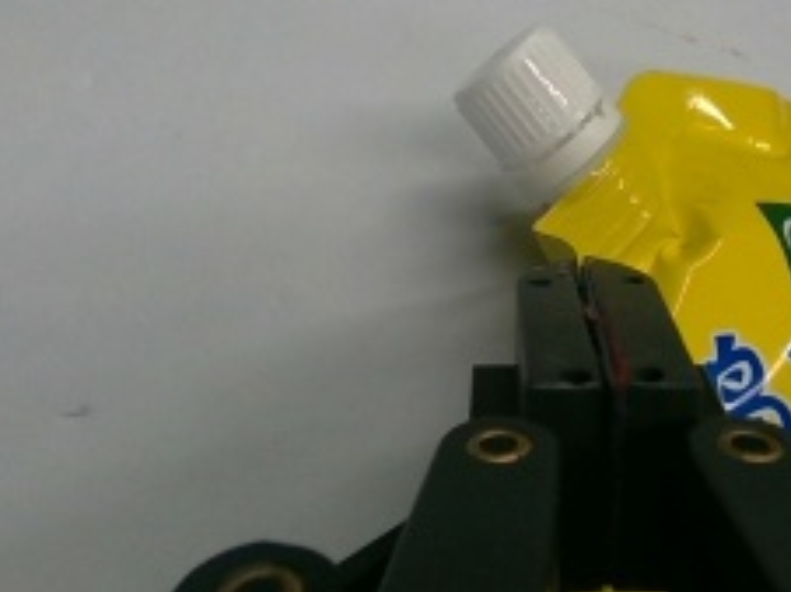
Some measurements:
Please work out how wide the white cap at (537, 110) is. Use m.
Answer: 0.017 metres
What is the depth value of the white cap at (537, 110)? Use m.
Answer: 0.102 metres
